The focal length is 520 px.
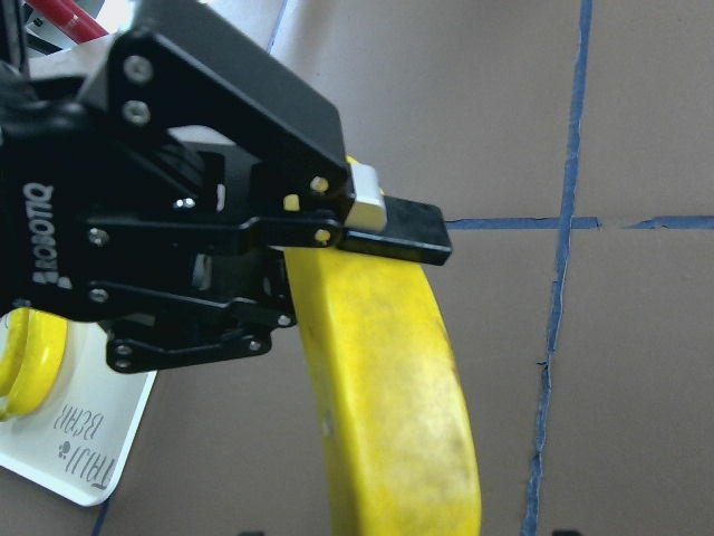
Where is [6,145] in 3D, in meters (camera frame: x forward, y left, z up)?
(0.133, 0.091, 0.031)

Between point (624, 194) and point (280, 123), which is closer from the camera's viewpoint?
point (280, 123)

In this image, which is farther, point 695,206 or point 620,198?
point 620,198

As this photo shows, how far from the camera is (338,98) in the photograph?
58.4 cm

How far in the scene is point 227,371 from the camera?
19.82 inches

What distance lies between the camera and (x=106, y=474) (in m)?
0.522

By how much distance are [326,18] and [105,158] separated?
1.942 ft

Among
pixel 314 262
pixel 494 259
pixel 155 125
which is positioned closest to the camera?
pixel 155 125

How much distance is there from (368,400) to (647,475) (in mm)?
261

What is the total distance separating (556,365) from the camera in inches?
14.24

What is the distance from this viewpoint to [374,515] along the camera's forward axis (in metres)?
0.126

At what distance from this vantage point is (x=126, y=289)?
0.166 metres

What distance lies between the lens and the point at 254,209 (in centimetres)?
15.5

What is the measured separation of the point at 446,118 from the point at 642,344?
269 mm

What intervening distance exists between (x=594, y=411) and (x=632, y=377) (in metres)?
0.033

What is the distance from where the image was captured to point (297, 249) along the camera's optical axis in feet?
0.565

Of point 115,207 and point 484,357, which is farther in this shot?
point 484,357

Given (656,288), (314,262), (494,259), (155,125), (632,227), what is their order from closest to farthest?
(155,125)
(314,262)
(656,288)
(632,227)
(494,259)

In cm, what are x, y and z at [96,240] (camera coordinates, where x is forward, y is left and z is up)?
(15.3, 7.8, 0.8)

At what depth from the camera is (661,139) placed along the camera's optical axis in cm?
38.9

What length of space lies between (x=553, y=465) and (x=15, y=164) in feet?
1.106

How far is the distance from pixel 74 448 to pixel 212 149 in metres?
0.526

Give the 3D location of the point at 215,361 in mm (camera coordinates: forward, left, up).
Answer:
(195, 54, -36)
